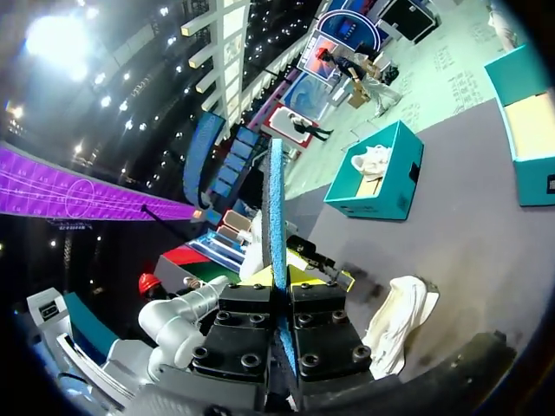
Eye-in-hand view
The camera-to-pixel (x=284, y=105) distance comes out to 7.22 metres.
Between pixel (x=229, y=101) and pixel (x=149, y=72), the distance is 4.15 metres.
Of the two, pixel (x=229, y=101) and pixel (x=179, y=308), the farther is pixel (x=229, y=101).
